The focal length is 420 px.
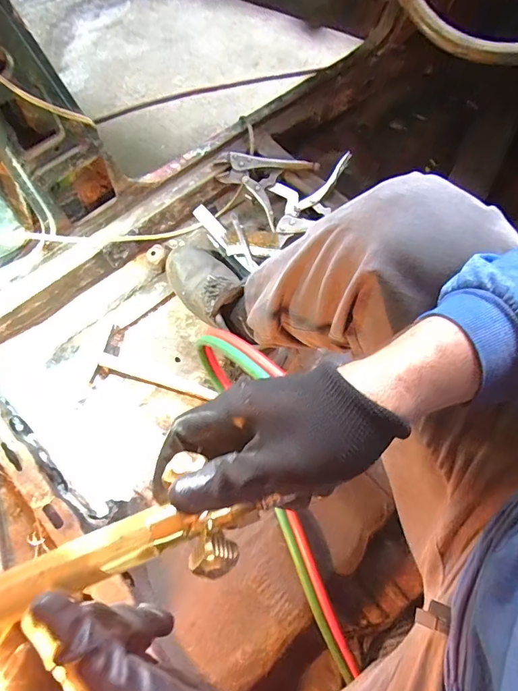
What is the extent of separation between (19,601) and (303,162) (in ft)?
2.794

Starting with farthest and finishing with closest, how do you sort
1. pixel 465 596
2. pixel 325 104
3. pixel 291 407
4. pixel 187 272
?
pixel 325 104 → pixel 187 272 → pixel 465 596 → pixel 291 407

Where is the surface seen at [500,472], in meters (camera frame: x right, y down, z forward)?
(0.215, 0.113, 0.371)

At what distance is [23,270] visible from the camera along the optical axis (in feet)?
2.469

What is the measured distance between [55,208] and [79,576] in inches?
25.35

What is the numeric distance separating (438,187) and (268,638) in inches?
22.10

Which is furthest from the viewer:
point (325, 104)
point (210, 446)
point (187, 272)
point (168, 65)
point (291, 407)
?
point (168, 65)

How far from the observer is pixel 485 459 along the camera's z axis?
0.374 m

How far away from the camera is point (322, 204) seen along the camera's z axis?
32.86 inches

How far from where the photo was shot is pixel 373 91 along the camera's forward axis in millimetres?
1137

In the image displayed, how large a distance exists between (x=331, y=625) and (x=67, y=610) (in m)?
0.435

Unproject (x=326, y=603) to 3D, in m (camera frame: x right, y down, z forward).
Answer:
(0.087, 0.335, 0.541)

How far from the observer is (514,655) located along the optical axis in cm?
26.6

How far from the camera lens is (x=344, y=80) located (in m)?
1.083

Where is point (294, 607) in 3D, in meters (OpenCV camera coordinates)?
(0.047, 0.349, 0.556)

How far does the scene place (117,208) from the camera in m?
0.808

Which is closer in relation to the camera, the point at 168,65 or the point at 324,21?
the point at 324,21

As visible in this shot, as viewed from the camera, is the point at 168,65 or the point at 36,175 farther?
the point at 168,65

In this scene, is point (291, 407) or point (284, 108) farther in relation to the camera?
point (284, 108)

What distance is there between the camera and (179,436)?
0.867 ft

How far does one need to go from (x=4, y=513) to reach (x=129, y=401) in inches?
10.36

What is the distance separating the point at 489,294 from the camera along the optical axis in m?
0.268

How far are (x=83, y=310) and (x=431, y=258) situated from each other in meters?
0.698
